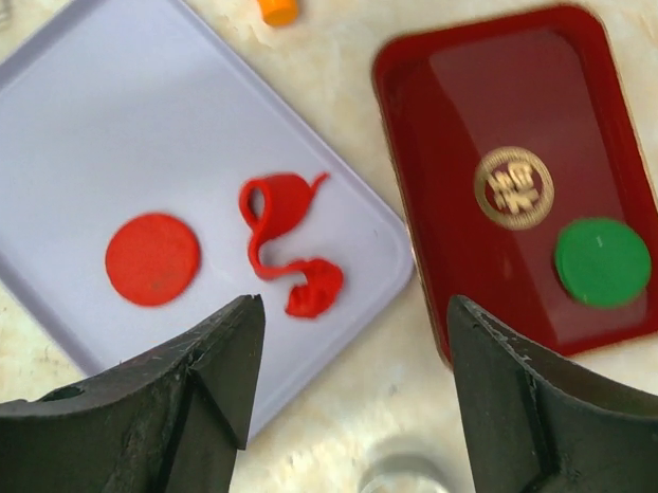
<question>To extend this photo's scene beyond the gripper, continuing away from the neatly round red dough disc at (151, 260), should I add canvas on the right or left edge?</question>
<answer>right</answer>
<question>If this image were rotated 180 degrees, on which side of the neatly round red dough disc at (151, 260) would the green disc at (603, 259) be, left or right?</question>
<answer>left</answer>
